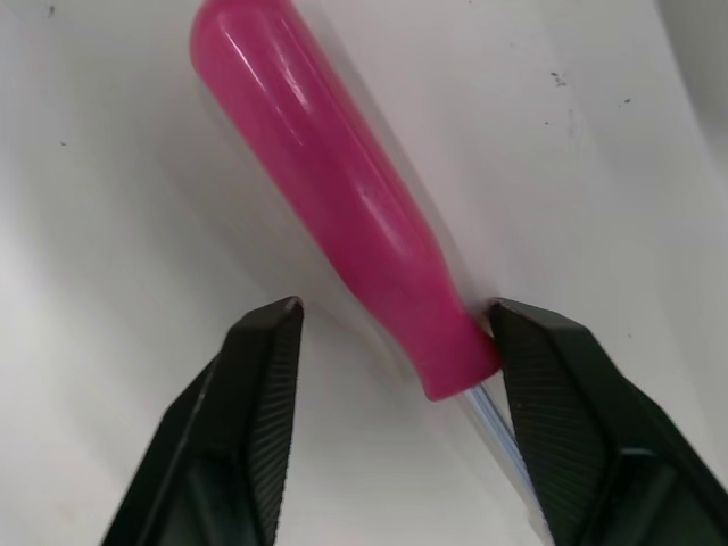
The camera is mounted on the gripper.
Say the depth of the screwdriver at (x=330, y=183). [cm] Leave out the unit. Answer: 8.1
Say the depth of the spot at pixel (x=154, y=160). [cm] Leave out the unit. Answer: 9.3
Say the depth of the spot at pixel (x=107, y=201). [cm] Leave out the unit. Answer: 9.7
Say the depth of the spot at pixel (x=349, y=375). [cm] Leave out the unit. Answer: 10.7
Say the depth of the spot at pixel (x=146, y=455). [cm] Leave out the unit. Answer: 6.6
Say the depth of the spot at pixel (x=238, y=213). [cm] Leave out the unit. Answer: 9.6
